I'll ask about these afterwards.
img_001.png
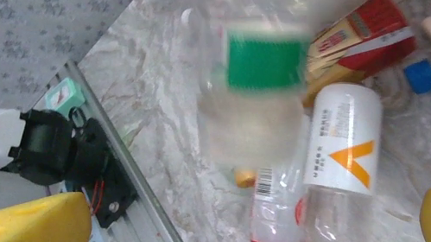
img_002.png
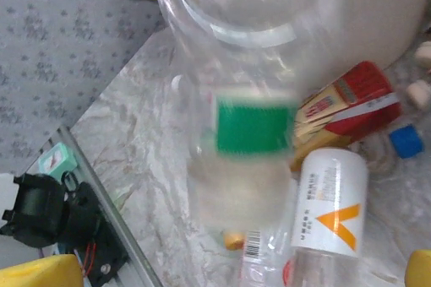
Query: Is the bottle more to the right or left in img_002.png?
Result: Right.
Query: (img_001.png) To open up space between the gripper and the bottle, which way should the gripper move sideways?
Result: Left.
